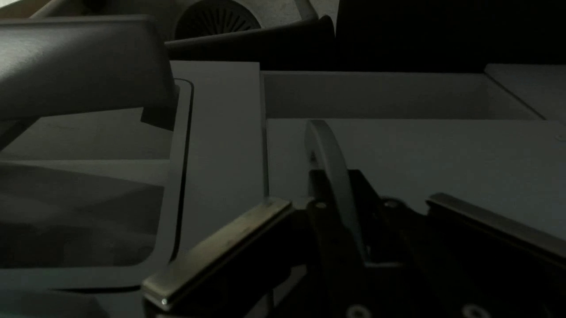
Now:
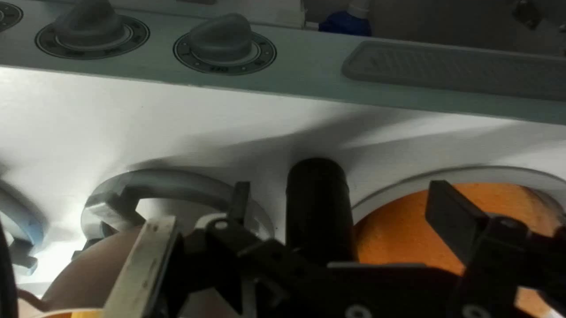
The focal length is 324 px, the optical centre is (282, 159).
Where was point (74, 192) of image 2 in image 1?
out of view
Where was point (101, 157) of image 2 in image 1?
out of view
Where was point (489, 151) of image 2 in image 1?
out of view
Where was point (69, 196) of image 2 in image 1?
out of view
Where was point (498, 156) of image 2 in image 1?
out of view
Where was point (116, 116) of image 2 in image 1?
out of view
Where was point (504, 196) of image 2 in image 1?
out of view
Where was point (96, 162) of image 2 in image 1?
out of view
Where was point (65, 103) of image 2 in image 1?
out of view
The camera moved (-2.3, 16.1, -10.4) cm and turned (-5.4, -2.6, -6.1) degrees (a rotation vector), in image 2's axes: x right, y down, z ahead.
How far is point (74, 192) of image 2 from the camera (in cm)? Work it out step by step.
Same point in image 1: out of view, so can't triangulate
Depth by eye ≈ 21.5 cm
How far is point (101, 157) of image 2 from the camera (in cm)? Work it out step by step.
Same point in image 1: out of view, so can't triangulate
Depth by eye ≈ 19.2 cm
